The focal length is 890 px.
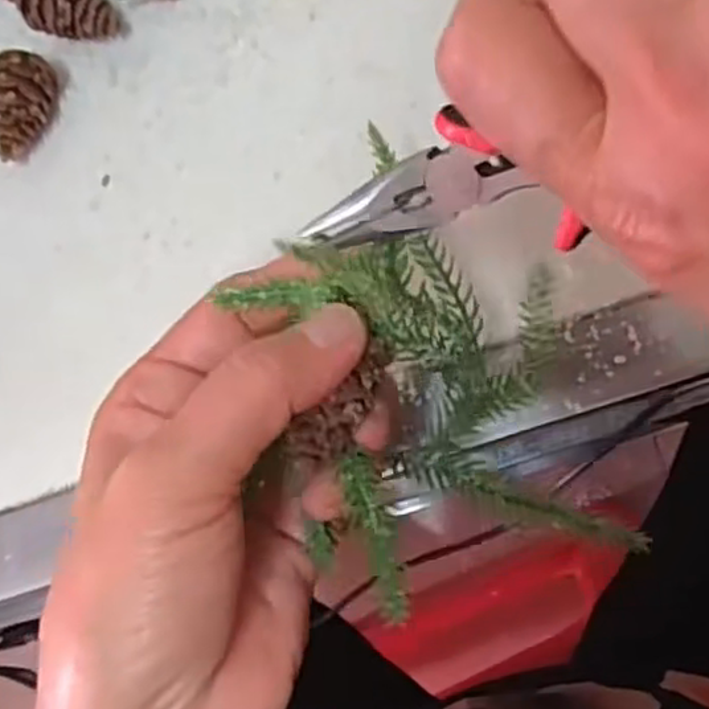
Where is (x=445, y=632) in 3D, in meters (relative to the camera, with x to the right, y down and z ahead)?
(0.078, 0.238, 0.749)

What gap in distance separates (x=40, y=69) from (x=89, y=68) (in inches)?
0.72

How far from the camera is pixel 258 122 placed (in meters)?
0.317

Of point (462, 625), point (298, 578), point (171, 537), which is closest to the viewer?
point (171, 537)

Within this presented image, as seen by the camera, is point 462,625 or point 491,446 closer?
point 491,446

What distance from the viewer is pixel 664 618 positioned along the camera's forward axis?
44.9 centimetres

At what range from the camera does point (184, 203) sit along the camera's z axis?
31.8 cm

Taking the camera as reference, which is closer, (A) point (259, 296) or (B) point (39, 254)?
(A) point (259, 296)

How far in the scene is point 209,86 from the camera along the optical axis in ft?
1.055

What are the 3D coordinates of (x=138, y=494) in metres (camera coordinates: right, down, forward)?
(-0.046, 0.030, 0.192)

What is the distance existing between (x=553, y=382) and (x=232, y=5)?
17.5cm

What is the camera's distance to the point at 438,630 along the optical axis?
757mm

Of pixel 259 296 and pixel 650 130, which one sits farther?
pixel 259 296

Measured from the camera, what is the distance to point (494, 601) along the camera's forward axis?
78.1 cm

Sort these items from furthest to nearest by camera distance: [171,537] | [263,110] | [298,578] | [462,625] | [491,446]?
[462,625] → [263,110] → [491,446] → [298,578] → [171,537]

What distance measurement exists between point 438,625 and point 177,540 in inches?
24.53

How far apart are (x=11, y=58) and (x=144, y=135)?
0.051 m

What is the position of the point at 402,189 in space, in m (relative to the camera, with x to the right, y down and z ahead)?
(0.011, -0.037, 0.203)

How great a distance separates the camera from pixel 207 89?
32.1cm

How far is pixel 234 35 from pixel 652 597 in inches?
13.37

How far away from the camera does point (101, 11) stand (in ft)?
1.050

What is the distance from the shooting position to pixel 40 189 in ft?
1.073

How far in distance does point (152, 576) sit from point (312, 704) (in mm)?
344
